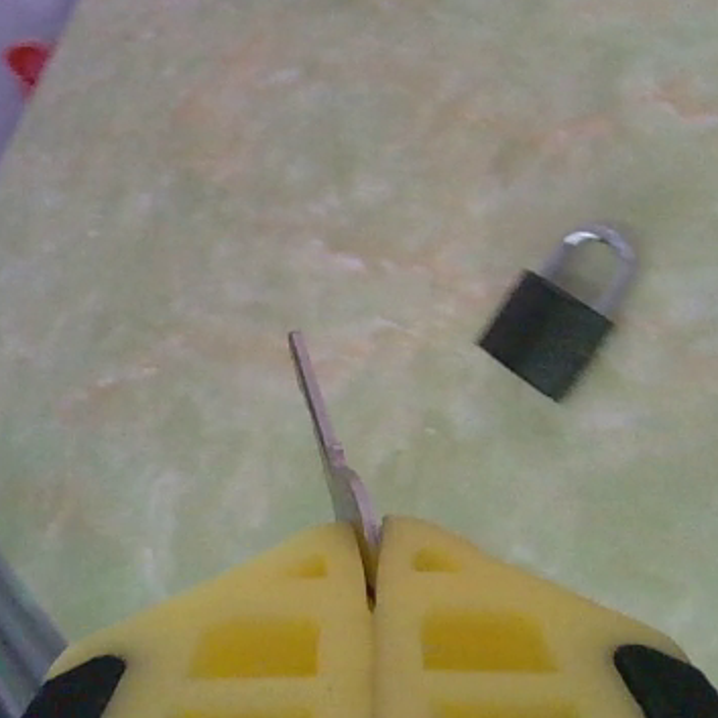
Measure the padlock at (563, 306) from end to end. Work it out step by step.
Actual size: about 5.2 cm
Opposite edges: (517, 372), (617, 232)
Apparent size = sqrt((617 - 517)^2 + (372 - 232)^2) = 172 px
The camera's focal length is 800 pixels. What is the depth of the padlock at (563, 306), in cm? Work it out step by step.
Distance from the camera = focal length * actual size / apparent size = 800 * 5.2 / 172 = 24.2 cm
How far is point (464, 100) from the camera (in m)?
0.300
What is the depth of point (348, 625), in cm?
6.7
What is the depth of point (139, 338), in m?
0.383
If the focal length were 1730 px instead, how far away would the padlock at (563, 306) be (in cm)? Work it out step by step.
Distance from the camera = focal length * actual size / apparent size = 1730 * 5.2 / 172 = 52.3 cm
